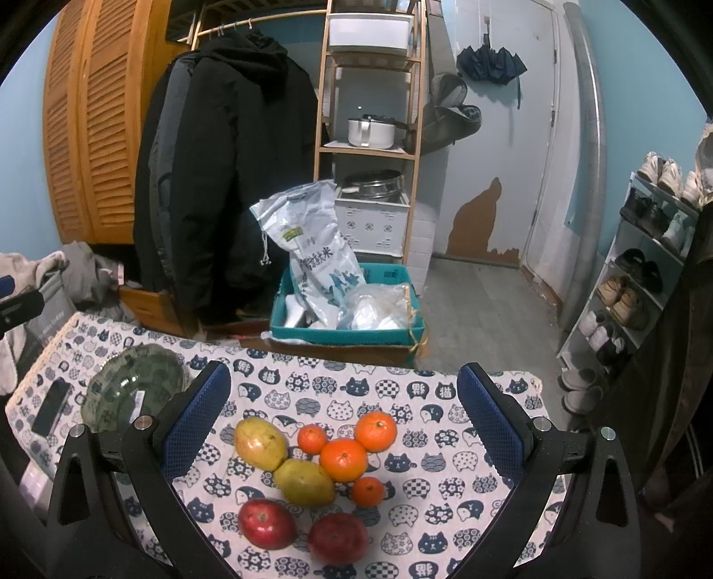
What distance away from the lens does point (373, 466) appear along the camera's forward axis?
341mm

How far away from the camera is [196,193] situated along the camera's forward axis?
547mm

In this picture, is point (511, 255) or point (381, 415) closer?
point (381, 415)

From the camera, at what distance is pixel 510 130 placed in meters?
1.197

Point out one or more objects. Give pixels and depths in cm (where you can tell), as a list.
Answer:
- shoe rack (637, 267)
- grey concrete floor (481, 307): 128.9 cm
- grey door (504, 134): 121.8 cm

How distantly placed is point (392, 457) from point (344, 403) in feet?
0.395

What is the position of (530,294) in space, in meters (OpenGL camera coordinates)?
(1.139, -0.036, -1.406)

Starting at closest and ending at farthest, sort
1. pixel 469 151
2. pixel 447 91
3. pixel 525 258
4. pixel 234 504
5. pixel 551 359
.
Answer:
1. pixel 234 504
2. pixel 447 91
3. pixel 551 359
4. pixel 469 151
5. pixel 525 258

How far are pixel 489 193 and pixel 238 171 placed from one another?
4.762 feet

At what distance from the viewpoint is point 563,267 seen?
127.8cm

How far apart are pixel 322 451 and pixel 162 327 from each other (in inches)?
36.79

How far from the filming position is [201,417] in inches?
3.08

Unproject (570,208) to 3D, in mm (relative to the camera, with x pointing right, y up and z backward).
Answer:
(1334, 474, -1169)

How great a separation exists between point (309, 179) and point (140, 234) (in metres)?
0.540

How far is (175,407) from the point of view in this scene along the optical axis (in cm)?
7.0

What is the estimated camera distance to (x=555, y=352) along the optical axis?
39.43 inches

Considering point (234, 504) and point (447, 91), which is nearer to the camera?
point (234, 504)

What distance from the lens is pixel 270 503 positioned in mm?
239
